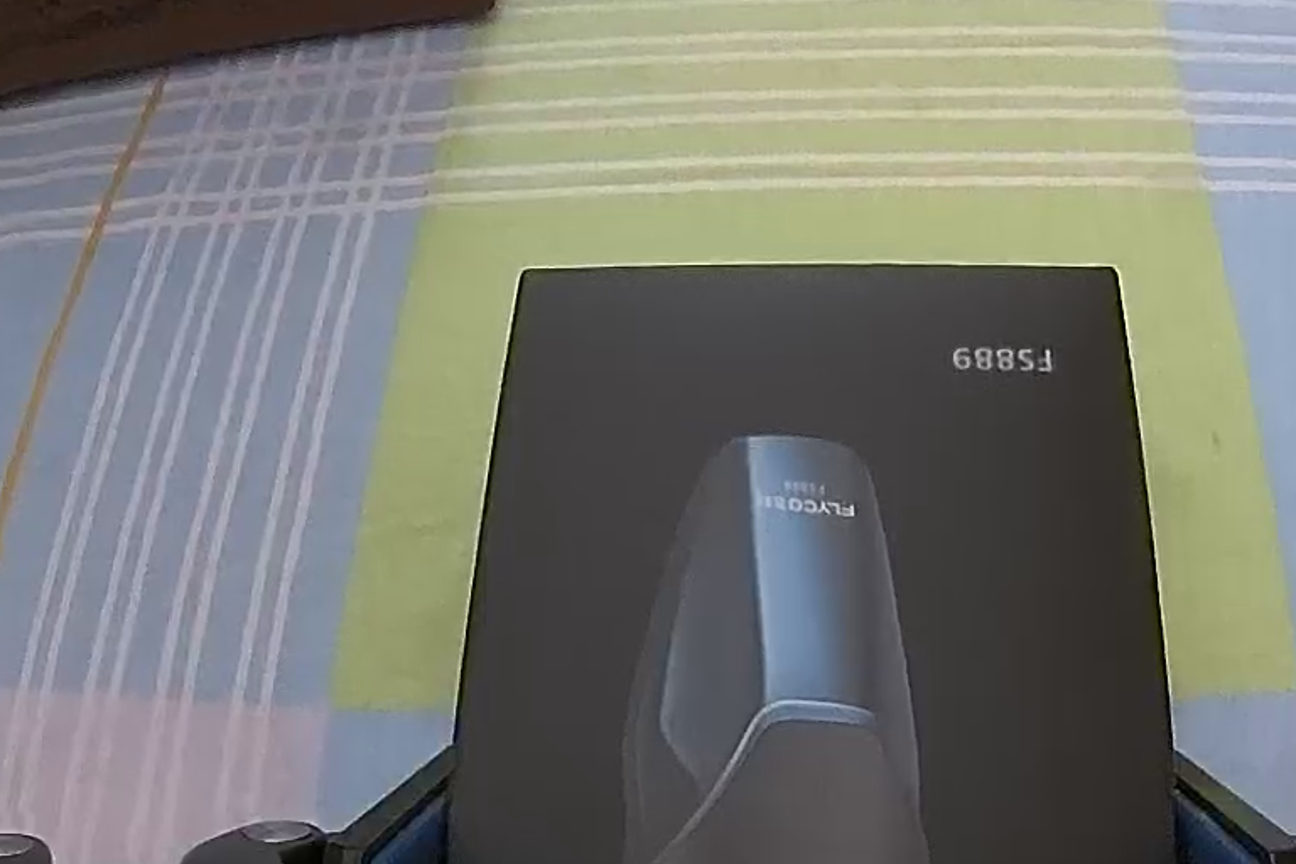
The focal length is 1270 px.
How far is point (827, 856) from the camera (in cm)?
10.8
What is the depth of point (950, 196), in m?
0.223
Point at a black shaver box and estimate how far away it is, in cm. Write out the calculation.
Location: (814, 782)
Edges: (461, 694), (1165, 694)
Size in pixels = 1165 − 461 = 704 px
Real size ≈ 6.8 cm
Distance = focal length × real size ÷ size in pixels = 1270 × 6.8 ÷ 704 = 12.3 cm
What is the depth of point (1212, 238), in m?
0.218
